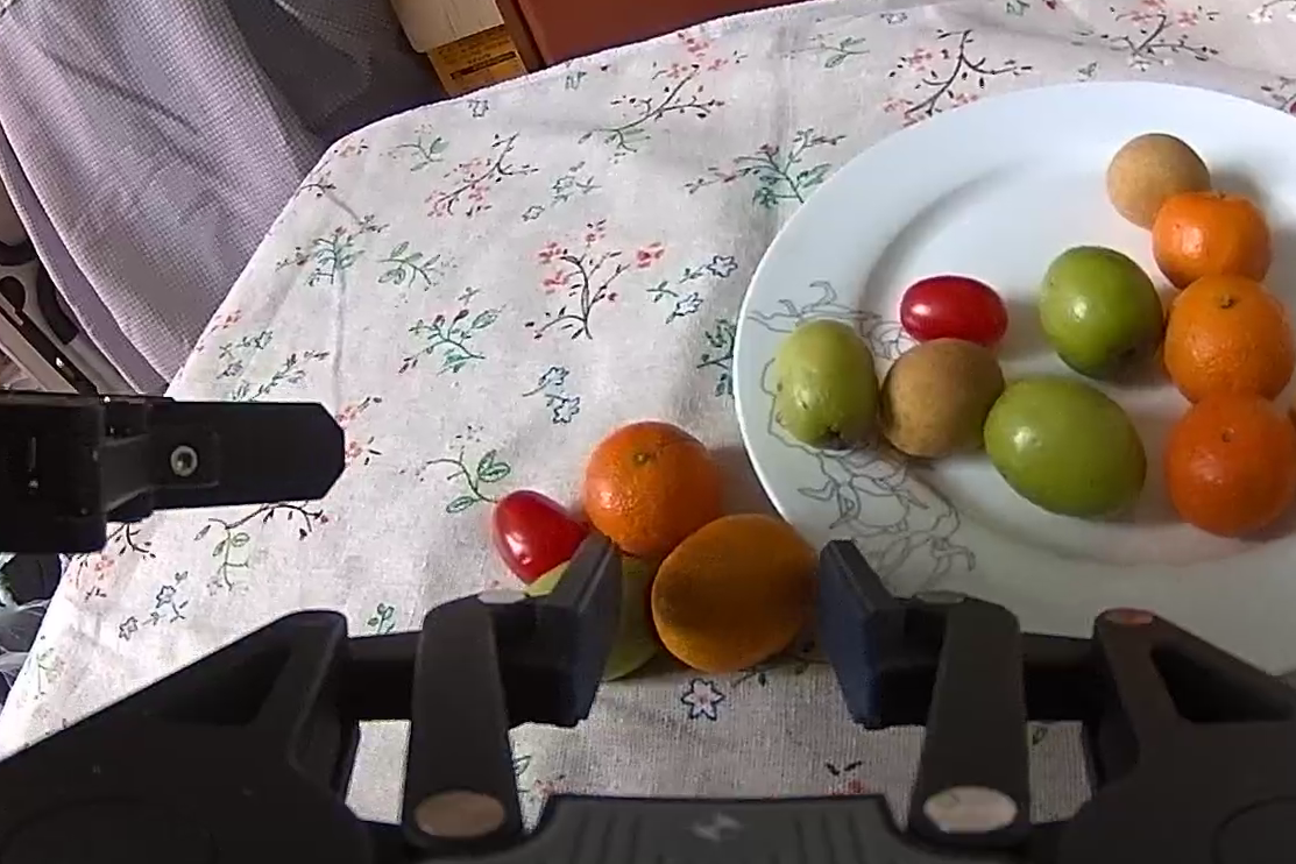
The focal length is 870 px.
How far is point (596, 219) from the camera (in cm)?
31.7
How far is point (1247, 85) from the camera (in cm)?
24.9
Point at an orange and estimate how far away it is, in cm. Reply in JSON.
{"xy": [1233, 453], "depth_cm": 14.6}
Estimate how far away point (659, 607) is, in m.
0.170
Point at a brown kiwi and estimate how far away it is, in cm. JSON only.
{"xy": [942, 389], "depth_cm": 18.1}
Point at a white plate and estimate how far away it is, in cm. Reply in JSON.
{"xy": [993, 184], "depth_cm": 25.5}
